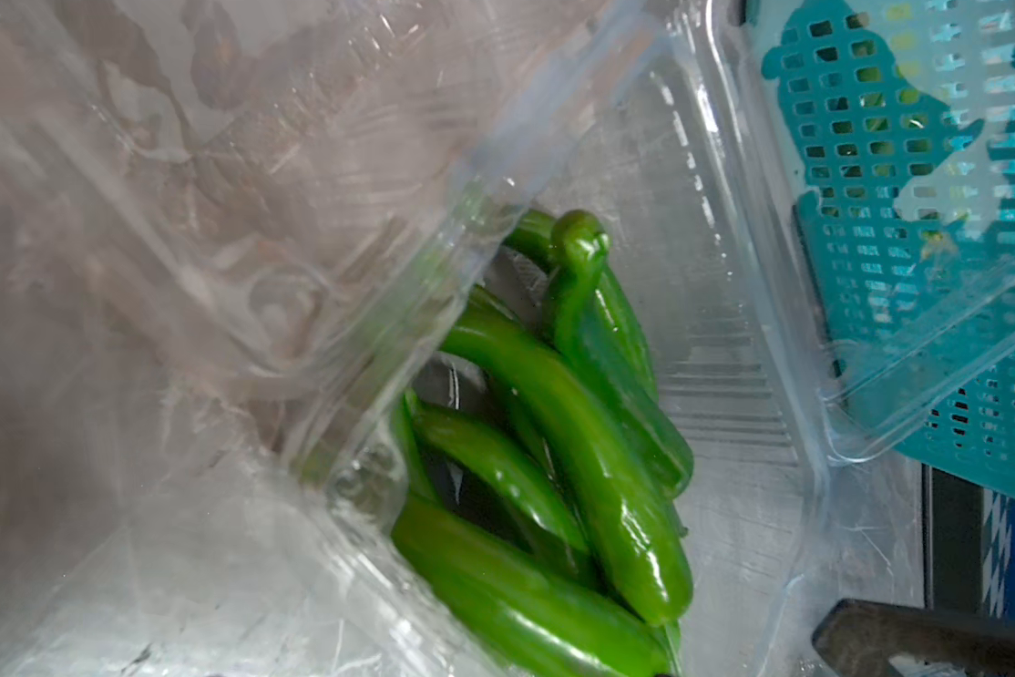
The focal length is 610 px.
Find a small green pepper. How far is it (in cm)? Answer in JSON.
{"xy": [556, 629], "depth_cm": 13.3}
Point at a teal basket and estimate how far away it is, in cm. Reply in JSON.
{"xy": [945, 66], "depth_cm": 22.4}
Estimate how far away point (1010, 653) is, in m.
0.14
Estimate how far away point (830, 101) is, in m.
0.27
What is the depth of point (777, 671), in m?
0.34
